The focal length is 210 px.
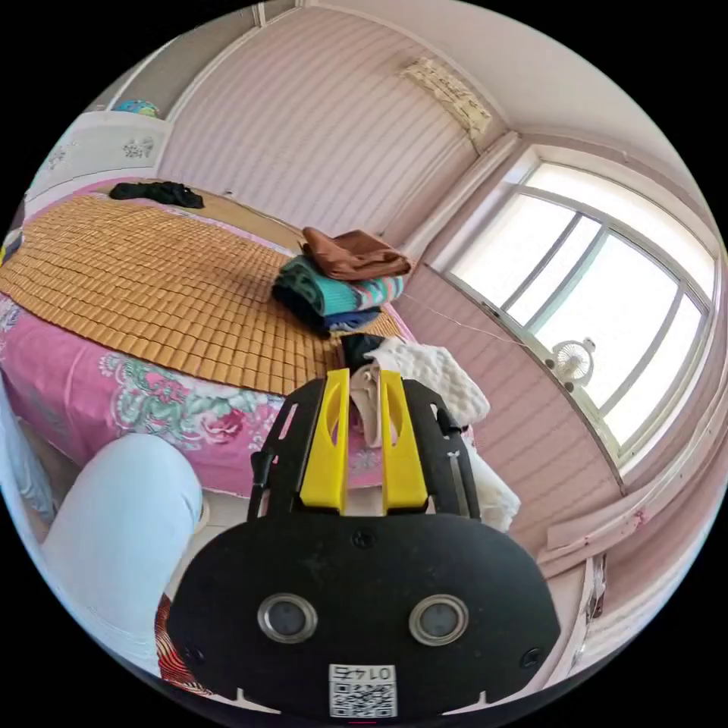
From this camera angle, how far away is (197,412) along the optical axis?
258 millimetres

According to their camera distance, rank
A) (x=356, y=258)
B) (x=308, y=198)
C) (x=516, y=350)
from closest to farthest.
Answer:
1. (x=356, y=258)
2. (x=516, y=350)
3. (x=308, y=198)

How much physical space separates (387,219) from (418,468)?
236.0cm

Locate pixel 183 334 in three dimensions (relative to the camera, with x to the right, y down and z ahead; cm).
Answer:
(-32.7, -6.8, 31.2)

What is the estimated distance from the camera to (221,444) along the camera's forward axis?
10.52 inches

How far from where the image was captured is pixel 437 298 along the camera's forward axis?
1783 mm

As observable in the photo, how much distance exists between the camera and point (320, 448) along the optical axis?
2.89 inches

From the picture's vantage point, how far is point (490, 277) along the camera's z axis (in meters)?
1.593

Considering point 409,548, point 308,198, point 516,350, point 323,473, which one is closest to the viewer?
point 409,548

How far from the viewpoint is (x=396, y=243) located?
2.030 metres

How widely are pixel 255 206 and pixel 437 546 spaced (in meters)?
2.301

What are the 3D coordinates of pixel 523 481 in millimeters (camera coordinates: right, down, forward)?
(863, 588, 852)

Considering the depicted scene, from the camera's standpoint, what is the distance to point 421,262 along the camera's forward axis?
6.692 feet

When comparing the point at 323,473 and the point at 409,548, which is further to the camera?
the point at 323,473

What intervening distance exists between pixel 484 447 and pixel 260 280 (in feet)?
4.599

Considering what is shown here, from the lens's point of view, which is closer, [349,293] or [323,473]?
[323,473]

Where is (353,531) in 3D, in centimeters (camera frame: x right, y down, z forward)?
(-0.2, 4.0, 4.5)

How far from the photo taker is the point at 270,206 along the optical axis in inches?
59.16

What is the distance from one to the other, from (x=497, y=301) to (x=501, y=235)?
2.353 feet

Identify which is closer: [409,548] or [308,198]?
[409,548]

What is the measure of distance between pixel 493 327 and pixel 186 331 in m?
1.626

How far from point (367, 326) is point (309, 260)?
1.161ft

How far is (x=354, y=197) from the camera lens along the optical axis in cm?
161.7
